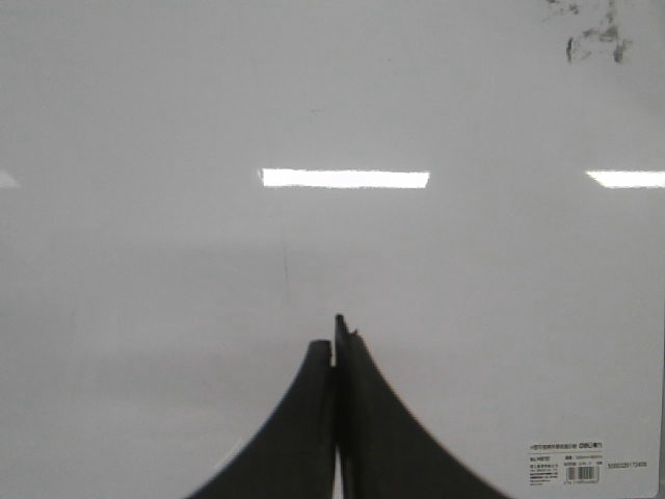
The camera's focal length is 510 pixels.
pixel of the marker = No marker visible
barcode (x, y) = (586,471)
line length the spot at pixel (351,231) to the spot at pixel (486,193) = 93 mm
